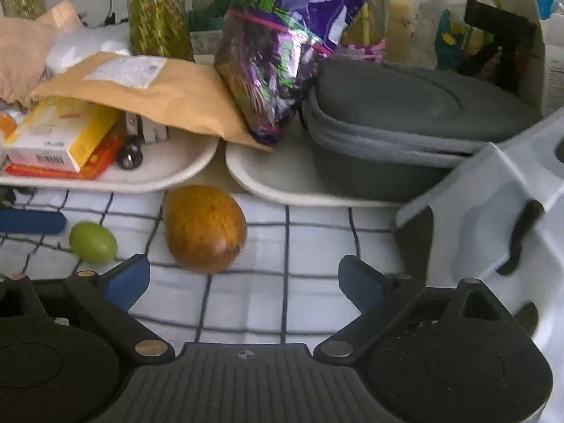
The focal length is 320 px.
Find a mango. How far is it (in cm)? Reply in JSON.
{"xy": [204, 228], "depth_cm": 17.9}
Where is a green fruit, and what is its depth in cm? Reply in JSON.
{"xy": [93, 243], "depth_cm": 18.5}
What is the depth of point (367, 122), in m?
0.176
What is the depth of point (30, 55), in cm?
29.5
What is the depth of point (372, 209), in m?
0.220
